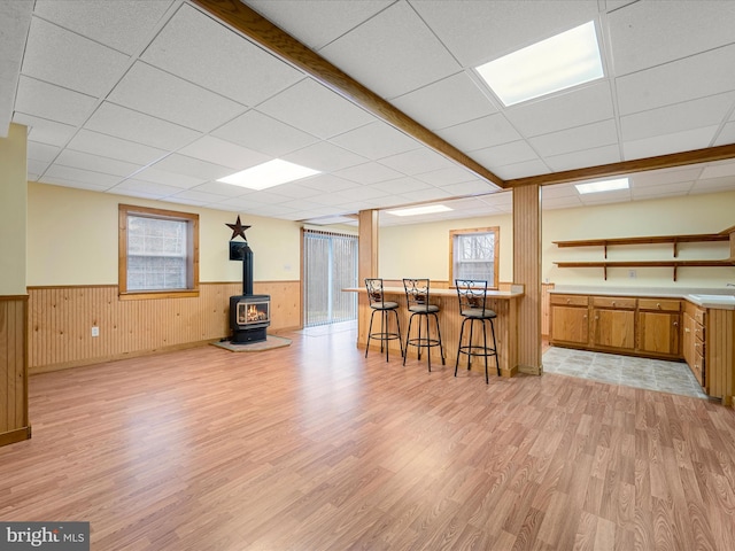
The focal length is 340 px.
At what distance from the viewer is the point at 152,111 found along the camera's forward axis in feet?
7.80

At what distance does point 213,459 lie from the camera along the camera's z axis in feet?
7.44

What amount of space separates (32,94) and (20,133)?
0.65 m

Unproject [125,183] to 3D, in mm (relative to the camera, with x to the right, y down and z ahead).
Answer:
(-3009, -1151, 4238)

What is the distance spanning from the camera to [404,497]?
6.20 ft

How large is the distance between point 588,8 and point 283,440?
10.1ft

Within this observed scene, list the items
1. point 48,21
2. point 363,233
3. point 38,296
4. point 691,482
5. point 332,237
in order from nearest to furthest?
point 48,21 < point 691,482 < point 38,296 < point 363,233 < point 332,237

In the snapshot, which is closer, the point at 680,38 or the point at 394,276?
the point at 680,38

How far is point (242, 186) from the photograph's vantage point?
438 cm

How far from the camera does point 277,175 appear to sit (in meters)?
3.92

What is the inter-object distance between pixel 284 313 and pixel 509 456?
5.54 metres

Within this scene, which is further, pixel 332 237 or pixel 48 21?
pixel 332 237

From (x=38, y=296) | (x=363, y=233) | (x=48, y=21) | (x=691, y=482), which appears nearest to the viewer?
(x=48, y=21)

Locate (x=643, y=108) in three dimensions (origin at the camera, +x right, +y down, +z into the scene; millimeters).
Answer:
(1958, -1185, 2414)

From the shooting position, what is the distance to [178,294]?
18.1 ft

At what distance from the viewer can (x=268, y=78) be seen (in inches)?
77.8

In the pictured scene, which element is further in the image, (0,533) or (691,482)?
(691,482)

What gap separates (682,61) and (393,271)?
6.86 m

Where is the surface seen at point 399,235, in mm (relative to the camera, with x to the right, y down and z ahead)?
(782, -981, 8430)

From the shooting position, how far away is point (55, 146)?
3006 mm

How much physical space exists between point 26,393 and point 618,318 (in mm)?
6746

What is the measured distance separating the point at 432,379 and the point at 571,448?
1.69 metres

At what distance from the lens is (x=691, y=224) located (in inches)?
196
